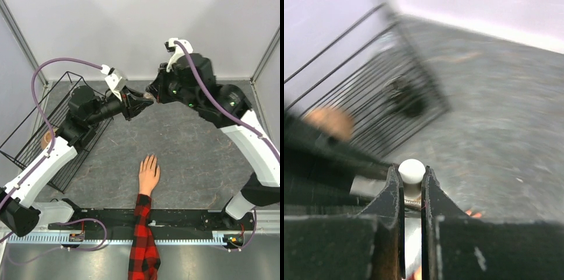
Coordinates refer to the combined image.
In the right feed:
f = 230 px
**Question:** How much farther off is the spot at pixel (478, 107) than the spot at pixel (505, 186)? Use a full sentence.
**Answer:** Relative to the camera, the spot at pixel (478, 107) is deeper than the spot at pixel (505, 186) by 8.5 cm.

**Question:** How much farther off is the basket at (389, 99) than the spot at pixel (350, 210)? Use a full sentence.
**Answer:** Relative to the camera, the basket at (389, 99) is deeper than the spot at pixel (350, 210) by 43.2 cm.

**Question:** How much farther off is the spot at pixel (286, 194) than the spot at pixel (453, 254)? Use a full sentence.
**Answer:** Relative to the camera, the spot at pixel (286, 194) is deeper than the spot at pixel (453, 254) by 10.3 cm.

